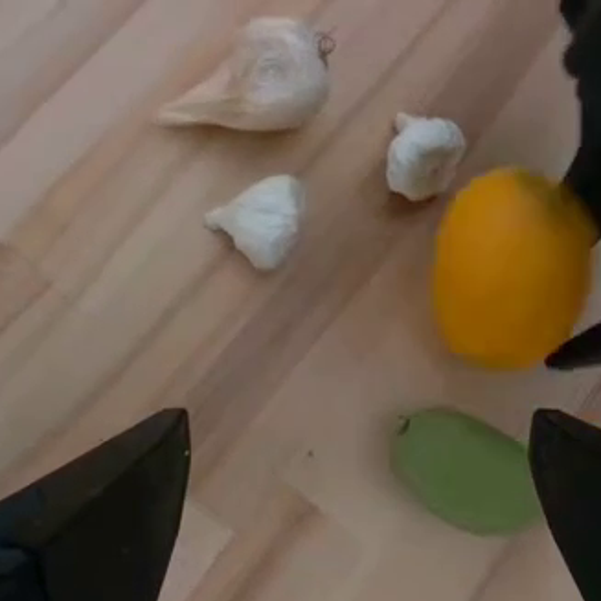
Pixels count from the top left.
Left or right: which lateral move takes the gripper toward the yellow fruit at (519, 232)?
right
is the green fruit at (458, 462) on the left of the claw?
nope
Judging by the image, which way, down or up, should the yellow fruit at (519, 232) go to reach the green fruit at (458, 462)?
down
